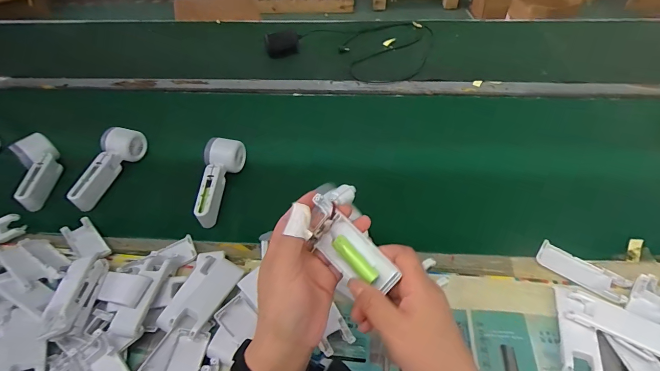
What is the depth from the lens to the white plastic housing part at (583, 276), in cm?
47.0
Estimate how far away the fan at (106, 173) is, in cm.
65.3
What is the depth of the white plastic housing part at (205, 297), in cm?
46.6
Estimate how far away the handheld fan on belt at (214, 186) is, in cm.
60.8
